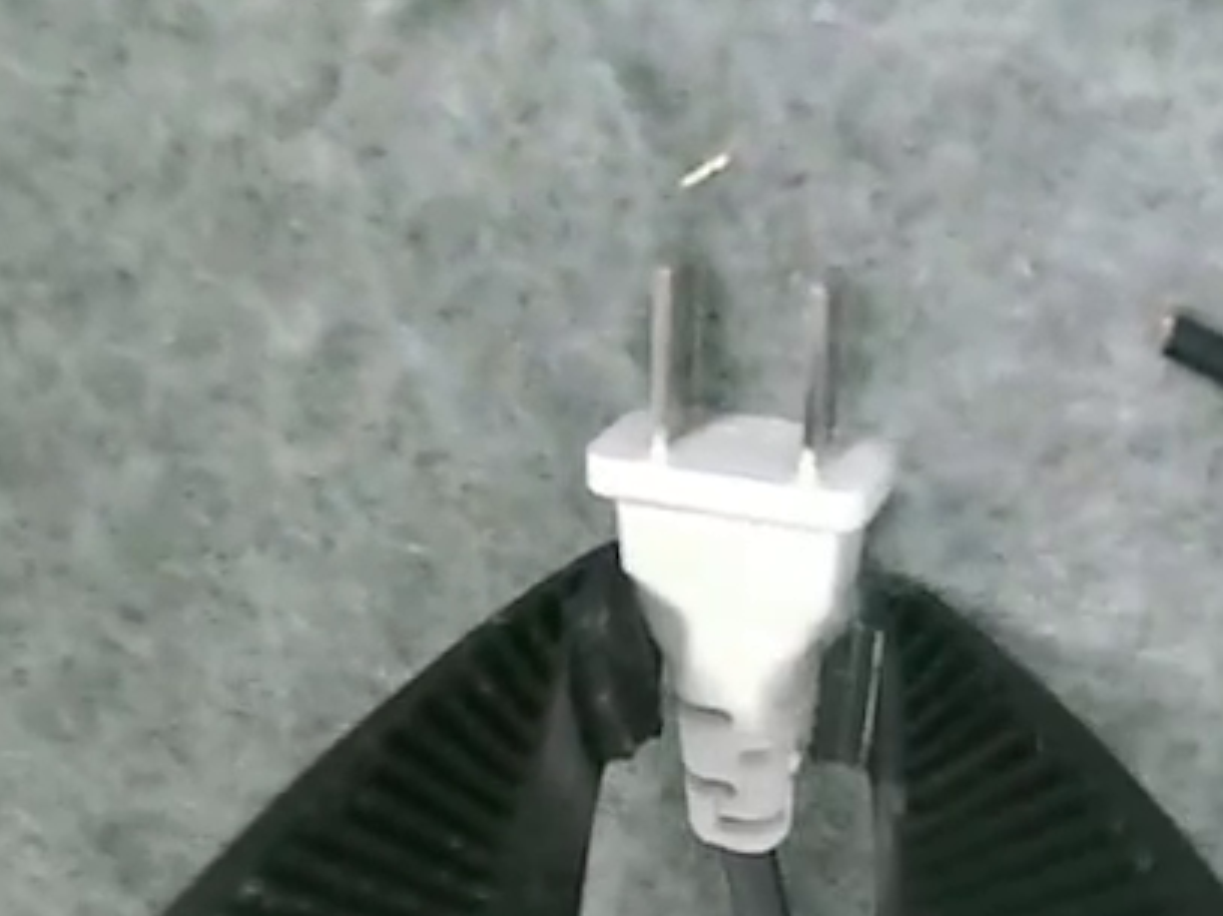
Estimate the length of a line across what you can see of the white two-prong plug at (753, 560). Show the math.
Actual size ~ 2.1 cm
Edges: (616, 523), (857, 589)
Apparent size = sqrt((857 - 616)**2 + (589 - 523)**2) = 250 px
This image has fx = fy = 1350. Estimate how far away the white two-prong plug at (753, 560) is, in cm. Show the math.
Distance = focal length * actual size / apparent size = 1350 * 2.1 / 250 = 11.3 cm
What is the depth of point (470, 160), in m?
0.12
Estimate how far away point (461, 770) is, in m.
0.09
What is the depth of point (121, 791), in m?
0.15
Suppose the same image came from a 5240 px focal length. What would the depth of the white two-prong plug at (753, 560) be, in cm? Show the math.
Distance = focal length * actual size / apparent size = 5240 * 2.1 / 250 = 44.0 cm
